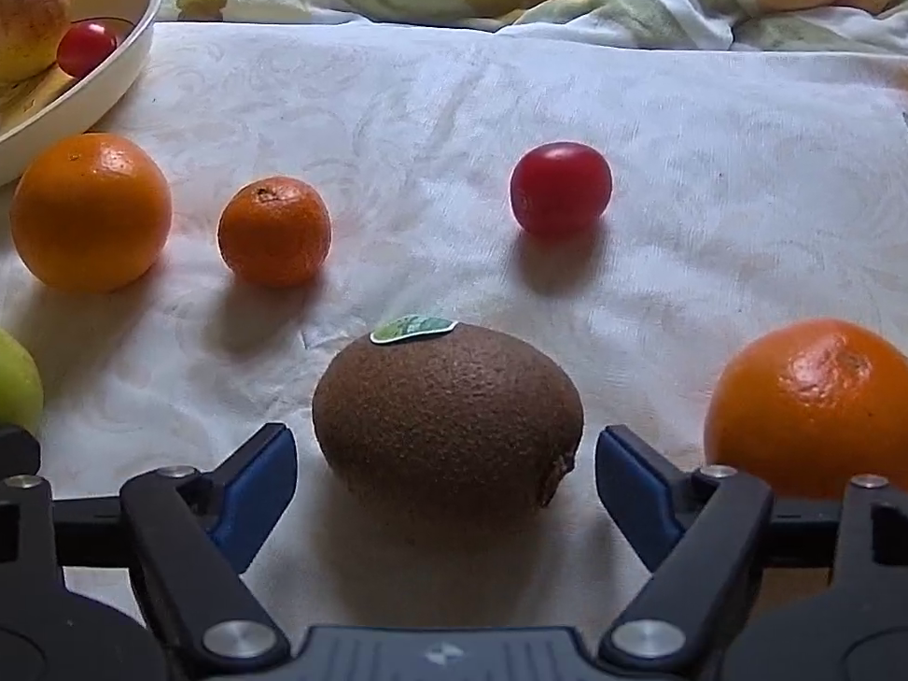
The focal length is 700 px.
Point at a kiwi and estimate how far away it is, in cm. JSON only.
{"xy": [460, 430], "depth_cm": 11.9}
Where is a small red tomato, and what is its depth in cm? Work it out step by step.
Location: (564, 180)
Endpoints: (510, 190), (611, 190)
Size in the image = 611 − 510 = 101 px
True size ≈ 3.1 cm
Depth = focal length × true size ÷ size in the image = 700 × 3.1 ÷ 101 = 21.5 cm
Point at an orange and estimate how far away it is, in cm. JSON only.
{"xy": [817, 404], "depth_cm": 12.6}
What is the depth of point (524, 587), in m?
0.15
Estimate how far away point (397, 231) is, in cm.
22.5
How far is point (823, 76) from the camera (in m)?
0.27
